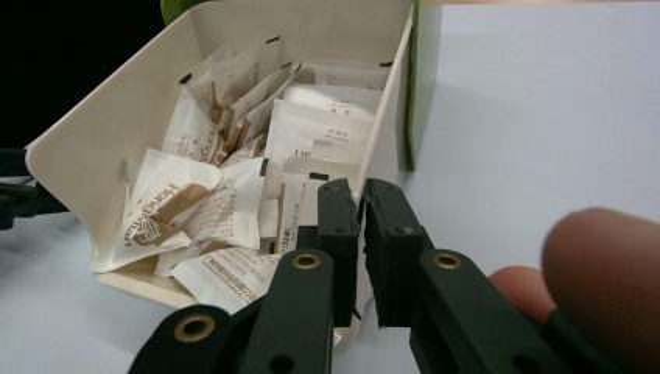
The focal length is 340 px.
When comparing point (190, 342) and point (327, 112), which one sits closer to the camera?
point (190, 342)

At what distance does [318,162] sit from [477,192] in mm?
130

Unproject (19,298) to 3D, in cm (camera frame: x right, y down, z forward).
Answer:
(-20.5, 7.4, 22.3)

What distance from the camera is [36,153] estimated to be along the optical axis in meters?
0.117

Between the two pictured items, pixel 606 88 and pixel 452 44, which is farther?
pixel 452 44

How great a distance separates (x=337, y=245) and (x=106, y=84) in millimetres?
140

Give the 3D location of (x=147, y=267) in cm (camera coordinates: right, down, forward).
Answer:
(-8.7, 3.9, 16.1)

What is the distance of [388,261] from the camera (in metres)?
0.074

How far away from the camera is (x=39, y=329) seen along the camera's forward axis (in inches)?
8.13

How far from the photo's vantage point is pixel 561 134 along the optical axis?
0.242m

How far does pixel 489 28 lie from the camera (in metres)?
0.353

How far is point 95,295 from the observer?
0.710ft

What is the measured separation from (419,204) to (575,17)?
0.290 metres

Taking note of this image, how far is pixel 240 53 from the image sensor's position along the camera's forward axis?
7.56 inches

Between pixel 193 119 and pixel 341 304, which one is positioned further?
pixel 193 119

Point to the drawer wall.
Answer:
[386, 117]

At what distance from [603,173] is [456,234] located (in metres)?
0.106

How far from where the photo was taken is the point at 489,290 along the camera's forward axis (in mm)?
61
